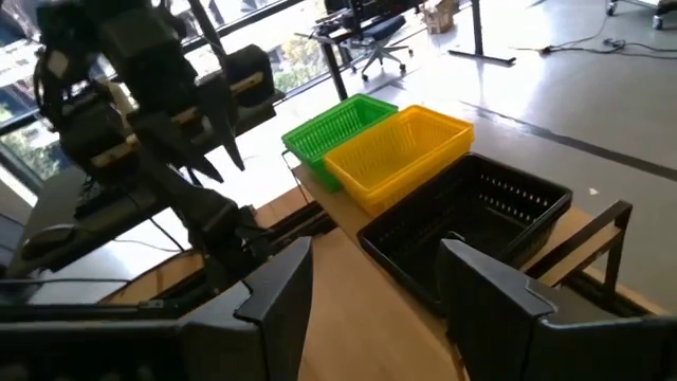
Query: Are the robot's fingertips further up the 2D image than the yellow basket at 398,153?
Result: No.
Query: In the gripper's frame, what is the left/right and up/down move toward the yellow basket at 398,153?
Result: Shift 6.5 centimetres right and 7.0 centimetres down.
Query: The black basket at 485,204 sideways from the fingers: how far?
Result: Something like 14.0 centimetres right.
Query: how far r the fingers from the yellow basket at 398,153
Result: About 40.2 centimetres.
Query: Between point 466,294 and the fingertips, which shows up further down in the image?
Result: Point 466,294 is further down in the image.
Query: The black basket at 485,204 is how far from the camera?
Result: The black basket at 485,204 sits about 37.1 centimetres away.
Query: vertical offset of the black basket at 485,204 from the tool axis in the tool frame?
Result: It's 9.0 centimetres down in the gripper's frame.
